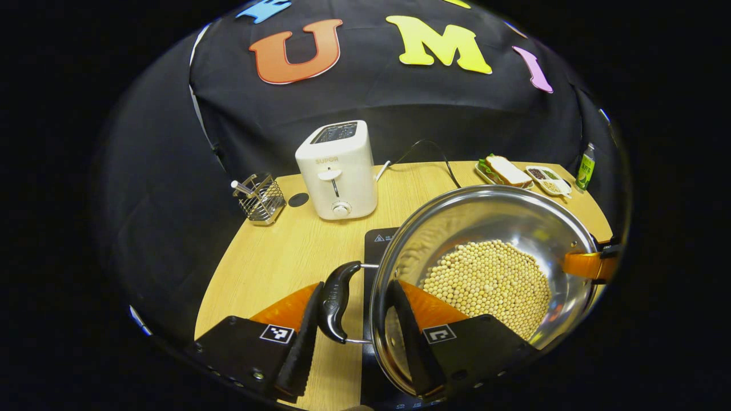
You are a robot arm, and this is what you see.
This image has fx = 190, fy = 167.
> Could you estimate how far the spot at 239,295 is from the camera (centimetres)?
22.6 cm
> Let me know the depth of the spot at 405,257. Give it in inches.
6.6 in
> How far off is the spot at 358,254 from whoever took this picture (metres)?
0.279 m
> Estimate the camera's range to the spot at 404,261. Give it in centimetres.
16.5 cm
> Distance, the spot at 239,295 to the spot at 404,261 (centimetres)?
28.5 cm
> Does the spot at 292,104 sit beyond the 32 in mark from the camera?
no
